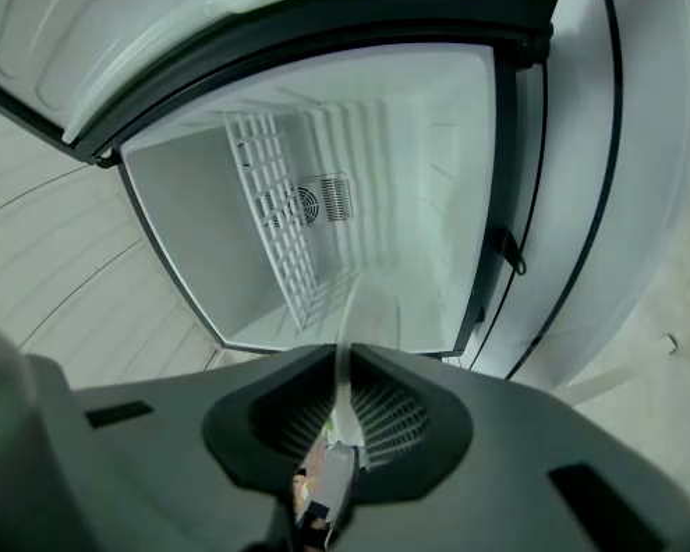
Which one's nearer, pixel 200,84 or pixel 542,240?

The nearer one is pixel 200,84.

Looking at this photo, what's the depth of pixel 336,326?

Maybe 15.2in.

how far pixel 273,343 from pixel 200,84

Estimated: 15.4in.

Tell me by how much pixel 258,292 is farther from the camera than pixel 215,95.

Close to 13.1in.

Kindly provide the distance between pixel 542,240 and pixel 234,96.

My estimate is 12.8in.

